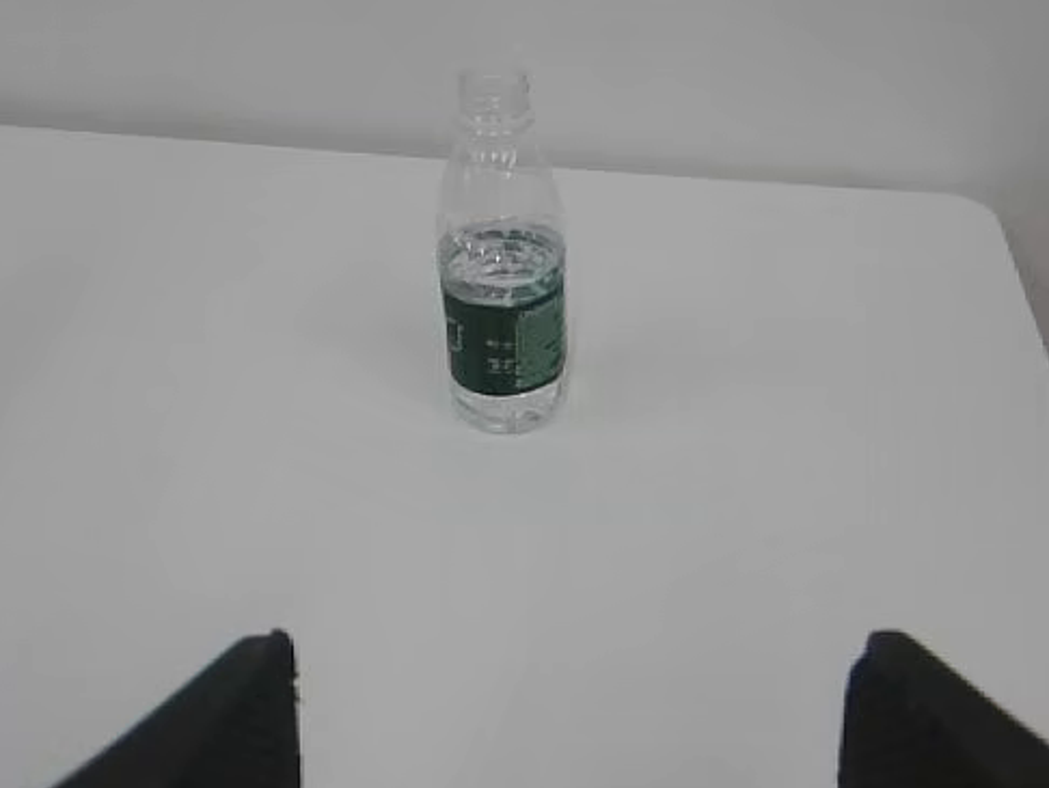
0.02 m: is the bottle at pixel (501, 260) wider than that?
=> yes
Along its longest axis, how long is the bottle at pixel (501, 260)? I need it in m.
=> around 0.174 m
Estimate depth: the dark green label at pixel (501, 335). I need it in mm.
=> around 493 mm
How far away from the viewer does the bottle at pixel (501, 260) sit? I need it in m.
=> around 0.475 m
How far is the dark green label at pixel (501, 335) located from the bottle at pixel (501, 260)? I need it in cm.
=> around 3.7 cm
